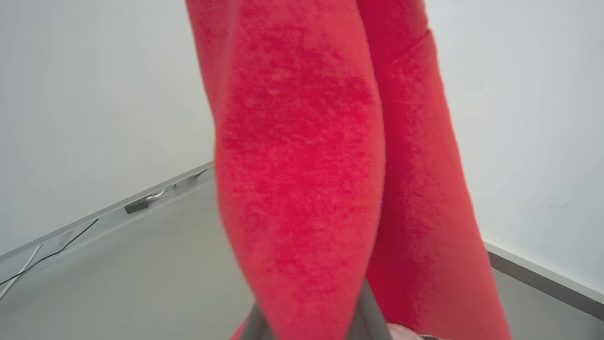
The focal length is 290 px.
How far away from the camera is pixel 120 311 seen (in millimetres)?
594

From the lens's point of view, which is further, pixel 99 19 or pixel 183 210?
pixel 183 210

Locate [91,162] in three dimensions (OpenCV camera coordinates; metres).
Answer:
(-0.462, -0.016, 0.667)

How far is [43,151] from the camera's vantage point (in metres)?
0.607

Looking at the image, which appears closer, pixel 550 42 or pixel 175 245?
pixel 550 42

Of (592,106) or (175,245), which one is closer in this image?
(592,106)

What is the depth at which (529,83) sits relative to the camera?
17.68 inches

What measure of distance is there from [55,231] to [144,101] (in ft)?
1.177

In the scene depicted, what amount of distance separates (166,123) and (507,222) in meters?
0.804

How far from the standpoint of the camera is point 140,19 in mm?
639

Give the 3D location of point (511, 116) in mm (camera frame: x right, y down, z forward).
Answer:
(367, -96, 486)

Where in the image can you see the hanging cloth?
(304, 177)

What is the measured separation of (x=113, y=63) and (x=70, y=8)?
10.8 cm

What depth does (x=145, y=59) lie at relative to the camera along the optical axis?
2.191 ft

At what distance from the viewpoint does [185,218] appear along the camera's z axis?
0.848 metres

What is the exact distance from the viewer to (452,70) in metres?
0.538

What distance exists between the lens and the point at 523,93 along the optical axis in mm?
460

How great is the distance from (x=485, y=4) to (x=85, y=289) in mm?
964
